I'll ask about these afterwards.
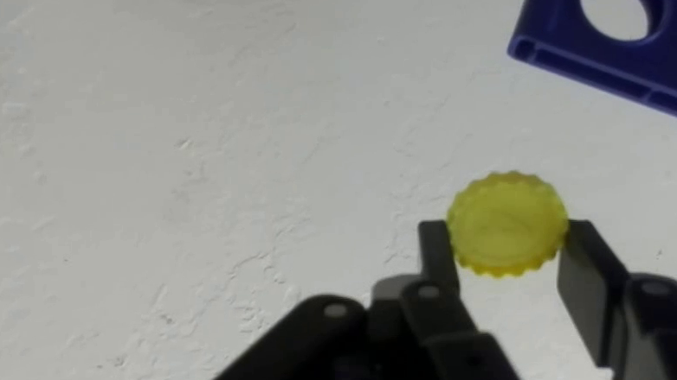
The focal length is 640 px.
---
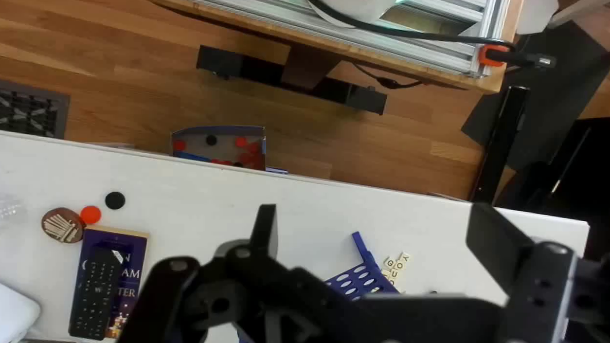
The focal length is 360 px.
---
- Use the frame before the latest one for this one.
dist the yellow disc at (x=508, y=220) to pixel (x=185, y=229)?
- Roughly 0.159 m
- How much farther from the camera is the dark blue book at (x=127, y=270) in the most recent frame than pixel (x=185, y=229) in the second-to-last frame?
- 0.343 m
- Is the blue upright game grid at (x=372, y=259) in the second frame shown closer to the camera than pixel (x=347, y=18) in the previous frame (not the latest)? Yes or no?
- No
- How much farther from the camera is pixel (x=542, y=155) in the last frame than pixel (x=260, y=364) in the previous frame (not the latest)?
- 1.301 m
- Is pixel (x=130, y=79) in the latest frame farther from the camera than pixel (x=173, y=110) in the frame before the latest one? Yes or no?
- Yes
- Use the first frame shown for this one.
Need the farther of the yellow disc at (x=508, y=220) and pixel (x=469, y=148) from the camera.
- Pixel (x=469, y=148)
